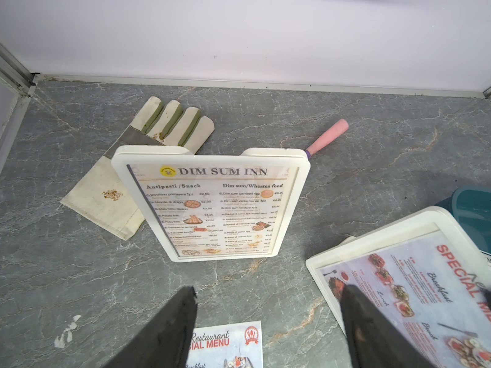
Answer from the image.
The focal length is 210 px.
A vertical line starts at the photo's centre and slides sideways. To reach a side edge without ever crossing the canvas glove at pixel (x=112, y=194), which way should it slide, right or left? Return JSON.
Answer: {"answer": "right"}
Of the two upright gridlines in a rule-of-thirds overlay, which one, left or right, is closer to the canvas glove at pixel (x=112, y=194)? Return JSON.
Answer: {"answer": "left"}
